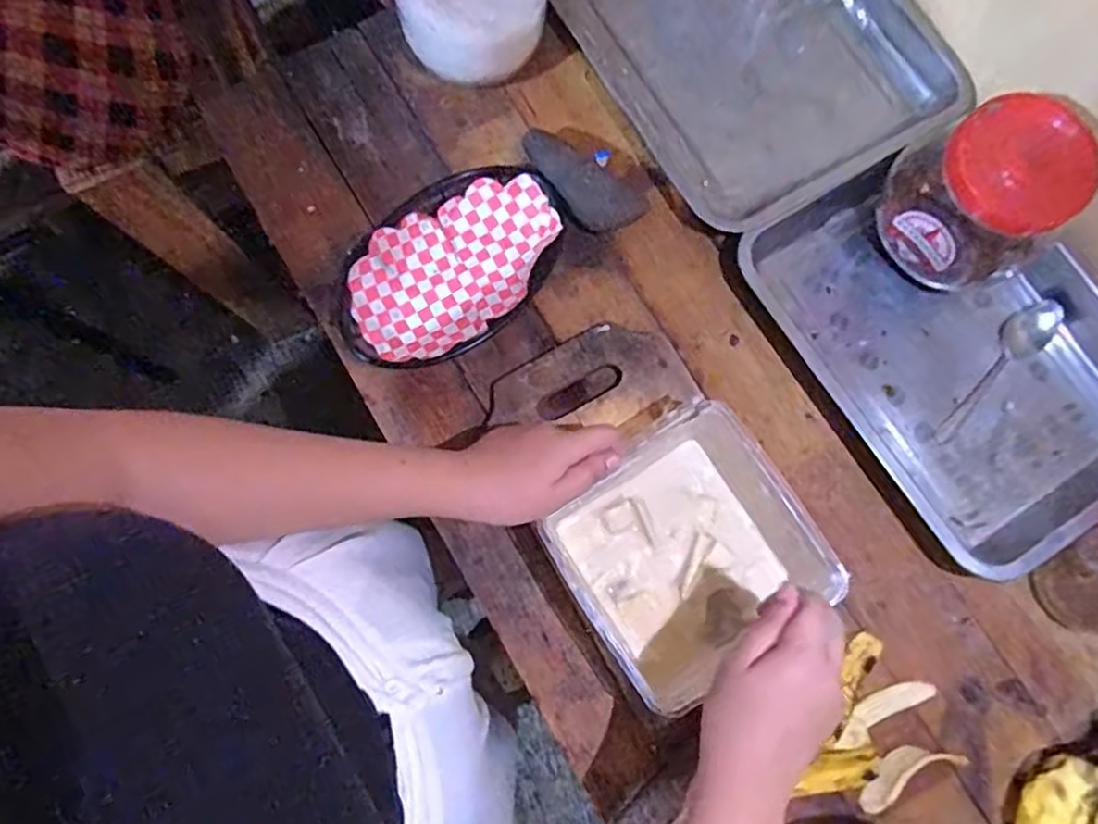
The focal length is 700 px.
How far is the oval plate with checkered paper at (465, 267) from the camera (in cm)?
60.9
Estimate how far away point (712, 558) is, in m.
0.496
